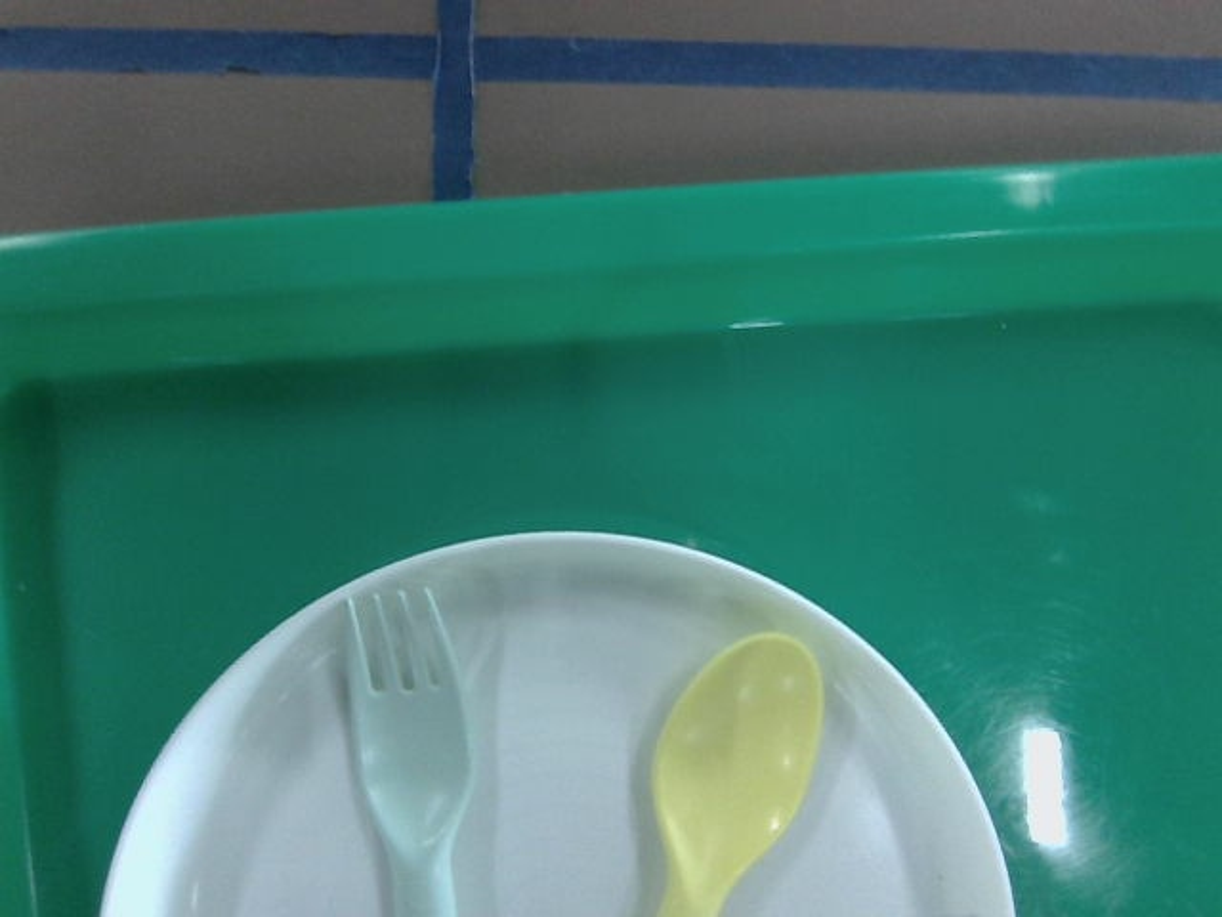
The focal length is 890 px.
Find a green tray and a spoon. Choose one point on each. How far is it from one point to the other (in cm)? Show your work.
Green tray: at (923, 396), depth ~ 19.9 cm
Spoon: at (736, 753), depth ~ 19.0 cm
Offset across the image ~ 8.8 cm
Depth offset = 19.9 - 19.0 = 0.9 cm
Straight-line distance = sqrt(offset across the image**2 + depth offset**2) = sqrt(8.8**2 + 0.9**2) = 8.8 cm
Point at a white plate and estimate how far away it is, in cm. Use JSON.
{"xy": [583, 631], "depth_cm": 19.4}
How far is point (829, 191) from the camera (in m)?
0.167
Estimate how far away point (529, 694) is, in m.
0.194
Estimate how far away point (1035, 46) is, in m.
0.199
